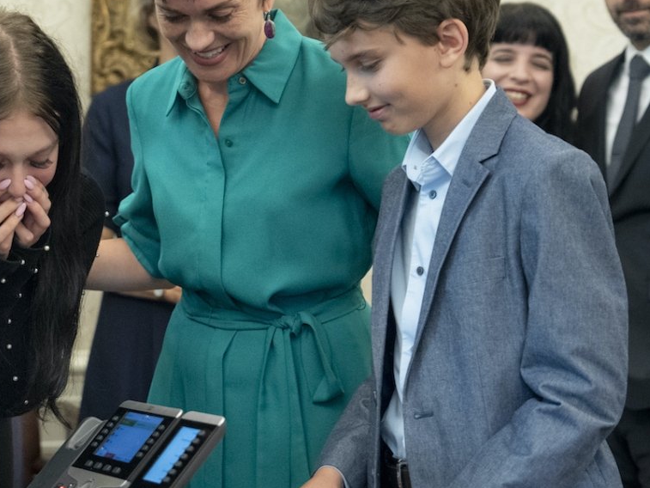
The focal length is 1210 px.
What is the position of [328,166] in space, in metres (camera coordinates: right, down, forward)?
(0.00, -0.11, 1.76)

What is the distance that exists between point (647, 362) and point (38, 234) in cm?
172

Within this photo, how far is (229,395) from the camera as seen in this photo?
1.80 meters

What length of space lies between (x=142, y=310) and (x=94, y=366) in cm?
21

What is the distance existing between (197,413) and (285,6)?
8.23 feet

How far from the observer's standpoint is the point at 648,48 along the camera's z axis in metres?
3.05

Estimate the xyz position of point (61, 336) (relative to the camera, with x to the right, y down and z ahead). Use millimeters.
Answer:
(-365, 128, 1655)

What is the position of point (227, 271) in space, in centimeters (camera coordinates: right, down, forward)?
(-14, 4, 177)

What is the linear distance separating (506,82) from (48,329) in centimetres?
189

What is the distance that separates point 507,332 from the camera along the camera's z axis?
1.45 metres

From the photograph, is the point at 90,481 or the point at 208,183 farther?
the point at 208,183

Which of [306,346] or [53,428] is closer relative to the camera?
[306,346]

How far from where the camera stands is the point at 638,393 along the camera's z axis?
113 inches

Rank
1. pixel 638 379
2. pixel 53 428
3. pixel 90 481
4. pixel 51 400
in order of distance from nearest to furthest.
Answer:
1. pixel 90 481
2. pixel 51 400
3. pixel 638 379
4. pixel 53 428

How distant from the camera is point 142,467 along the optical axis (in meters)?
1.31

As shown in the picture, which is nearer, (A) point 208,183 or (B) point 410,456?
(B) point 410,456

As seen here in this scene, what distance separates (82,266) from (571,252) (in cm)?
69

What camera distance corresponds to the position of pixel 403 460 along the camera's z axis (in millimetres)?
1552

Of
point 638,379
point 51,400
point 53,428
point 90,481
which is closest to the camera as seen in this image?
point 90,481

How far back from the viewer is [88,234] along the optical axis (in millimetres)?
1733

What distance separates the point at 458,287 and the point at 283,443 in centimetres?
45

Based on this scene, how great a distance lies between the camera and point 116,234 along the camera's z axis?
10.5ft

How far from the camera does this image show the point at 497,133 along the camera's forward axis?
1.49 metres
